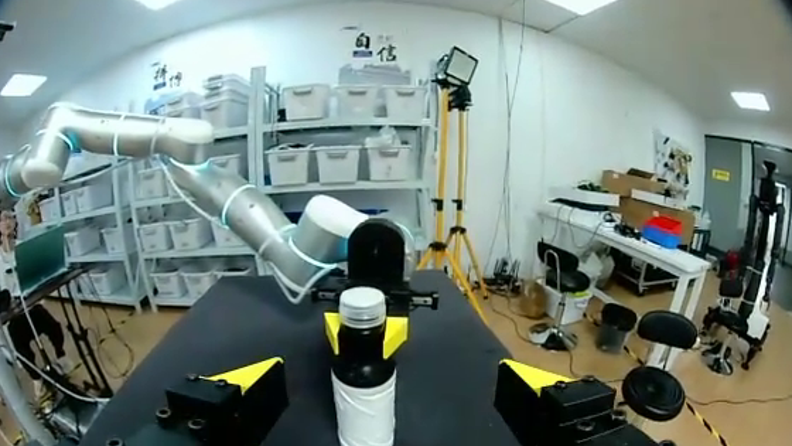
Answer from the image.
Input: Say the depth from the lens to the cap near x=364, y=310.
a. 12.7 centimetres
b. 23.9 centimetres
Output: b
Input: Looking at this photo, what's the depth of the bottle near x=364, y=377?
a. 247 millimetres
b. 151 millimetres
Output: a
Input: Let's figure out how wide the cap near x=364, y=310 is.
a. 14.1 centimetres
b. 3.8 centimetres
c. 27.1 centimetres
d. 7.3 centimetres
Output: b
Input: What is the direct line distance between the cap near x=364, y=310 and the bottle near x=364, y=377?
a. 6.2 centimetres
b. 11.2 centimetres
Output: a
